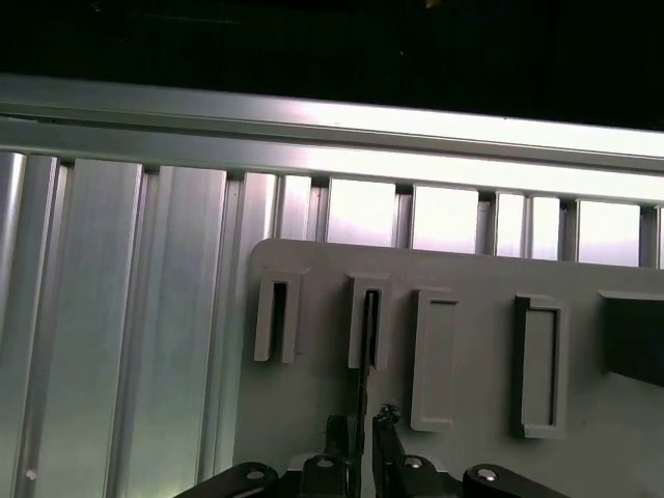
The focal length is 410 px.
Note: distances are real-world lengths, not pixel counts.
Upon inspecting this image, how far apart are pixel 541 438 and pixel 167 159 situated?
0.212 m

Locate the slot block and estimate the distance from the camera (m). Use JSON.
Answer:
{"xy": [381, 311], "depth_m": 0.162}

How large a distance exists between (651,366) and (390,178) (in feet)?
0.427

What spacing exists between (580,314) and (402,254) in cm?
8.7

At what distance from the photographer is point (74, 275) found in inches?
7.31

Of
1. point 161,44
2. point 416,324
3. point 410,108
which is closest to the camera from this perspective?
point 416,324

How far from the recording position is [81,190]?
188 mm

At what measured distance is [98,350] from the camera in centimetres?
18.4

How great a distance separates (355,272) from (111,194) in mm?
118

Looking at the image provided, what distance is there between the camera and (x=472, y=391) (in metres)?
0.182

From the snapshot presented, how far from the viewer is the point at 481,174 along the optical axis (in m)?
0.195

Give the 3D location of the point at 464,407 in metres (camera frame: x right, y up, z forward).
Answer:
(0.059, -0.068, 0.182)

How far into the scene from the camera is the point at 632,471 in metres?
0.182

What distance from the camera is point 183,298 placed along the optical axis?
0.611ft

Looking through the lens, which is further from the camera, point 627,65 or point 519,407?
point 627,65

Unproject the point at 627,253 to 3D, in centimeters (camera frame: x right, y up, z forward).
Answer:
(14.2, 0.0, 19.5)

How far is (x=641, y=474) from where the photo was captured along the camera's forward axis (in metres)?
0.182

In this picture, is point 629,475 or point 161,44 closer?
point 629,475
